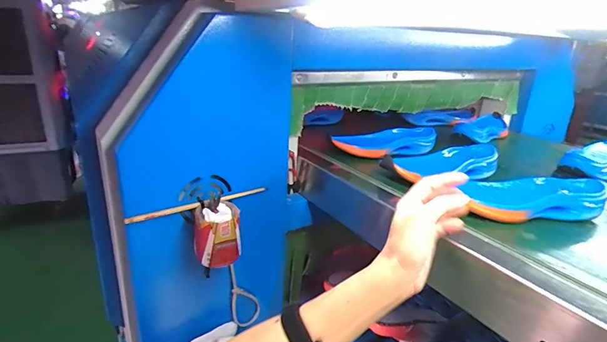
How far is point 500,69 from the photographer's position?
0.98 meters

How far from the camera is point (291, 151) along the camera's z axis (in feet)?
2.28

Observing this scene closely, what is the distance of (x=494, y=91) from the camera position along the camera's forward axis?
1008 mm

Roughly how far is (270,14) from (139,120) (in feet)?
0.83

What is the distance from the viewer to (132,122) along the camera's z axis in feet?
1.74

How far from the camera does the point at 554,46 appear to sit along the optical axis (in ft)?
3.25

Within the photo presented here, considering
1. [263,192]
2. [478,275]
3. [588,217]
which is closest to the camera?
[588,217]

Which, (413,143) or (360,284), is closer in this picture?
(360,284)

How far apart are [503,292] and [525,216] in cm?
42.9

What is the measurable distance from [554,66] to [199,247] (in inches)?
41.48

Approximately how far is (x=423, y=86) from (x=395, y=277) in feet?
1.97

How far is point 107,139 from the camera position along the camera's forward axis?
21.33 inches

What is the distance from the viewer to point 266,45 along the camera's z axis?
0.60m

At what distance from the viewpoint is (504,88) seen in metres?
1.01

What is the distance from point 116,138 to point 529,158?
1.10 metres

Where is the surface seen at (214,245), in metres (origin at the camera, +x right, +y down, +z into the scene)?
(-0.137, 0.115, 0.567)

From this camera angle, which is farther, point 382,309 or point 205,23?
point 205,23

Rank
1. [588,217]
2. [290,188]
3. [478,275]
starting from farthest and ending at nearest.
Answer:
[478,275] → [290,188] → [588,217]

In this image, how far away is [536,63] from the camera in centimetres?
100.3

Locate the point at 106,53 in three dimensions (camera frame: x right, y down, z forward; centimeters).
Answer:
(-45.2, -27.0, 84.6)

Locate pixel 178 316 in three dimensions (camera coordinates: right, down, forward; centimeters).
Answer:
(-24.1, 27.9, 70.6)

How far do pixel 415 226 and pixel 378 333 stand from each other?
44.0 centimetres
